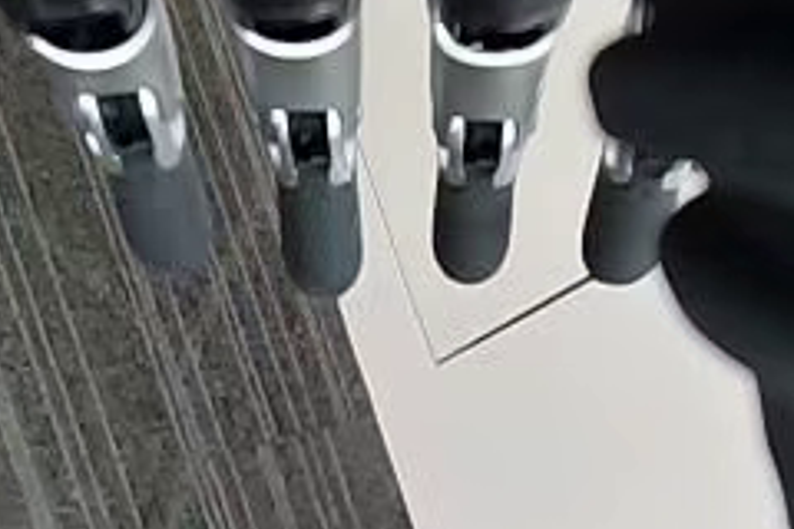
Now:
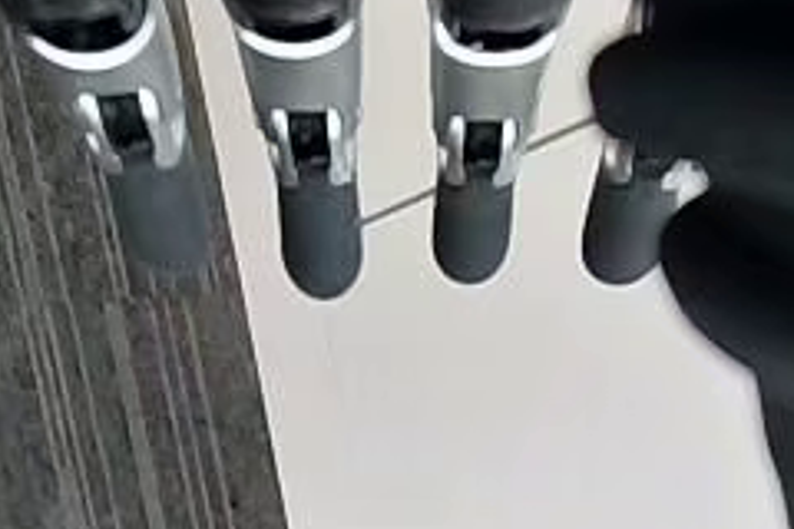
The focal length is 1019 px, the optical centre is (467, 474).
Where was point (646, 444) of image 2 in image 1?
hidden
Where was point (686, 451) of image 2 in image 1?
out of view
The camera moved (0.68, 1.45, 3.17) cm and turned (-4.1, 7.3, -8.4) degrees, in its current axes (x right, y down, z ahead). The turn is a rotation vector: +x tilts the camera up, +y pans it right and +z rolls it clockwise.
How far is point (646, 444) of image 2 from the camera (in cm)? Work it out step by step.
Same point in image 1: hidden, so can't triangulate
Depth ≈ 49.8 cm
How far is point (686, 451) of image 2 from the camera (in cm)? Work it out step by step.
Same point in image 1: out of view, so can't triangulate
Depth ≈ 48.1 cm
